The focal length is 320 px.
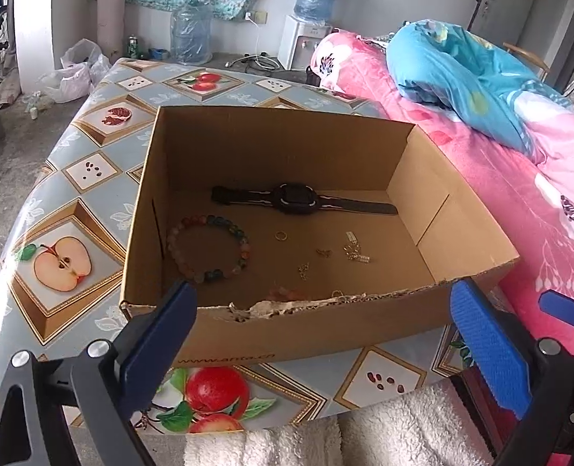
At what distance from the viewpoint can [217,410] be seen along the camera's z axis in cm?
21.9

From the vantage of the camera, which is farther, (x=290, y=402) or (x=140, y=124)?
(x=140, y=124)

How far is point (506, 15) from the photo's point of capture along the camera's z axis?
1805 millimetres

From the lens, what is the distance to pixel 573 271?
324mm

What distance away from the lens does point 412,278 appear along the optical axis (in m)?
0.34

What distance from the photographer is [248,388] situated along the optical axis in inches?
9.30

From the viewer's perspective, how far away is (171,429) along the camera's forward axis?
0.20 meters

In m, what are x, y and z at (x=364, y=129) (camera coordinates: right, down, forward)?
(0.090, -0.120, 0.352)

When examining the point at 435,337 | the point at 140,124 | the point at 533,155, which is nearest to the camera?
the point at 435,337

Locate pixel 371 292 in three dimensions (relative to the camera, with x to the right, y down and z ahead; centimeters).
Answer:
(8.6, 6.3, 31.9)

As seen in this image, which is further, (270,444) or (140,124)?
(140,124)

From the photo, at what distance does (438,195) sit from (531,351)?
295 millimetres

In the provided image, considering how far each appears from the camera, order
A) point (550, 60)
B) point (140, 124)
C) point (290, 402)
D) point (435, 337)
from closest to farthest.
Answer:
point (290, 402)
point (435, 337)
point (140, 124)
point (550, 60)

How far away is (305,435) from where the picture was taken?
229 millimetres

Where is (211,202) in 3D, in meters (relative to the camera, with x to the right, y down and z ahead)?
(-0.088, -0.034, 0.362)

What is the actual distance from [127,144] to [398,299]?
406 millimetres

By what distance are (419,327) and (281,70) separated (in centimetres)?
204.4

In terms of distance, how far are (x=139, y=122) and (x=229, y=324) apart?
0.41 m

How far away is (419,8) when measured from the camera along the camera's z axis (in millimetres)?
1817

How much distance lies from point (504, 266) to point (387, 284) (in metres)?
0.13

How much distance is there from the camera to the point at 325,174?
392 millimetres

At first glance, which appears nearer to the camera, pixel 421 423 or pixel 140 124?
pixel 421 423

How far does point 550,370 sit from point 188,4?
2.19 m
